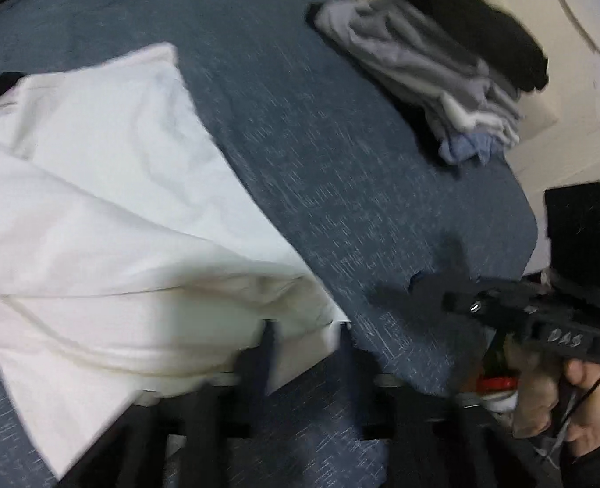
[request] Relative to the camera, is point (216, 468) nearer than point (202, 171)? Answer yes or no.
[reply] Yes
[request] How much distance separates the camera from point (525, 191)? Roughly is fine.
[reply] Approximately 51 cm
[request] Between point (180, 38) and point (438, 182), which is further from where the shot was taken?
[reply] Point (438, 182)
